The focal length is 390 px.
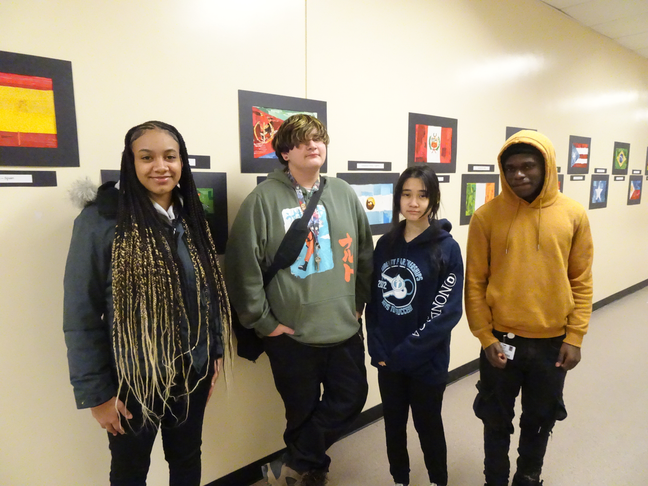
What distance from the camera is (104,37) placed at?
4.47 ft

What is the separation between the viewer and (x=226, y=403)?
182 cm

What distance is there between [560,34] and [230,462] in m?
4.03

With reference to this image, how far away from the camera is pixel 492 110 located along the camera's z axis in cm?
285

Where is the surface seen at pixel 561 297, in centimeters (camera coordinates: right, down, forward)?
(90, 21, 148)

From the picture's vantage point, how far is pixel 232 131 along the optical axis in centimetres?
168

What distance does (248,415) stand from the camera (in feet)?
6.25

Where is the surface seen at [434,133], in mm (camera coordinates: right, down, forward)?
(698, -696, 2471)

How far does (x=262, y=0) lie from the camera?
5.53ft

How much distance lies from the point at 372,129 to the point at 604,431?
221cm

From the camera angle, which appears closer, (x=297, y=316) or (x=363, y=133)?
(x=297, y=316)

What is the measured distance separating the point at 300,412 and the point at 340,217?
2.77 ft

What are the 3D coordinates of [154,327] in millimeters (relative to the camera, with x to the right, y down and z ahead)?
(-506, 253, 1164)

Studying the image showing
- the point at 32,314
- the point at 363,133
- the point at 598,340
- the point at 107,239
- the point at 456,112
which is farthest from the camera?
the point at 598,340

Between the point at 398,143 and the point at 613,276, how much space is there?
385cm

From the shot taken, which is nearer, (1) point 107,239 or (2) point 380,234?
(1) point 107,239

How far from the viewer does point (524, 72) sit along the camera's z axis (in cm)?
305

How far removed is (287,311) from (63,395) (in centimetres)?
87

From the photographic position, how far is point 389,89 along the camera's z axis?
2.21 metres

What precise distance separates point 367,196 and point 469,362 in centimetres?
168

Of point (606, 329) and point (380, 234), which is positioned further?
point (606, 329)

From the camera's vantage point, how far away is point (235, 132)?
1690mm

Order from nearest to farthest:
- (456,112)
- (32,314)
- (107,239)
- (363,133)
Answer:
1. (107,239)
2. (32,314)
3. (363,133)
4. (456,112)
